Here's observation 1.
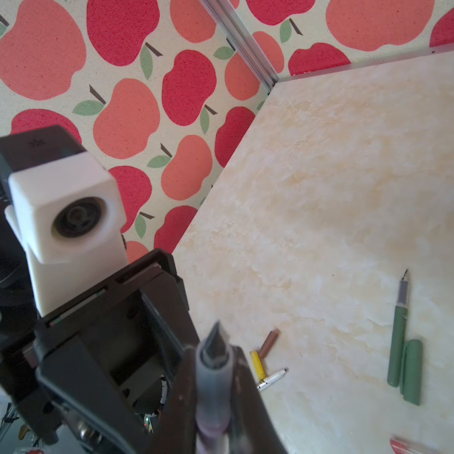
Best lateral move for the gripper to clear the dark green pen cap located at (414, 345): left.
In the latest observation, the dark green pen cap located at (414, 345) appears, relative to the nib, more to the right.
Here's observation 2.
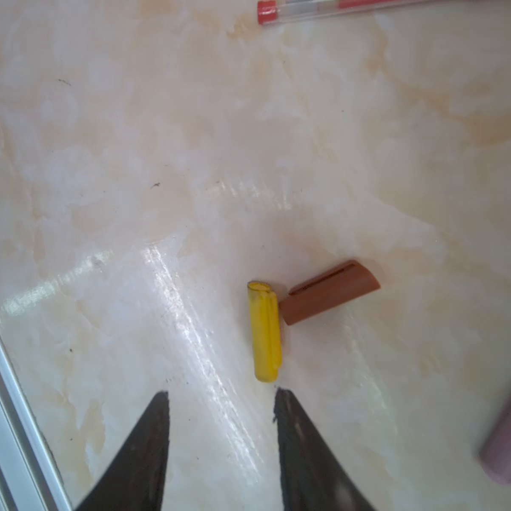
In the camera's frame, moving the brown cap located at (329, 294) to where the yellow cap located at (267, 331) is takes 2.6 cm left, 1.6 cm down and 0.4 cm forward.
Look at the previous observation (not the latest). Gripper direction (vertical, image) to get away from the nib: down.
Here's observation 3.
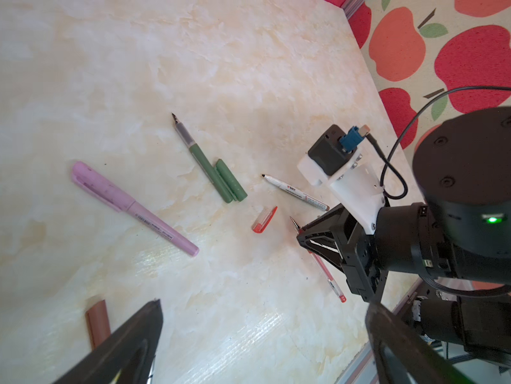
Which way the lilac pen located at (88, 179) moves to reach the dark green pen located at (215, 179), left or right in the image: right.
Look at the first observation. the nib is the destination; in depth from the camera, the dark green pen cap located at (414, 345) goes closer
